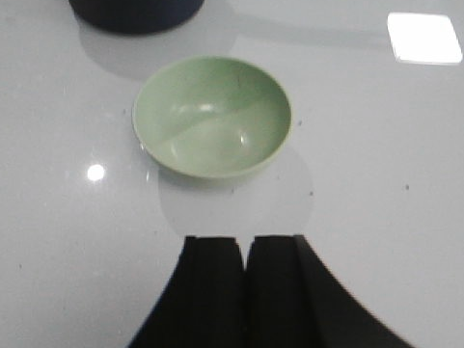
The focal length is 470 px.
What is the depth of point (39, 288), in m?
0.36
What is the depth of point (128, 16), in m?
0.51
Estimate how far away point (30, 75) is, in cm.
48.8
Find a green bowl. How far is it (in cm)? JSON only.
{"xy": [212, 116], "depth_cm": 47.4}
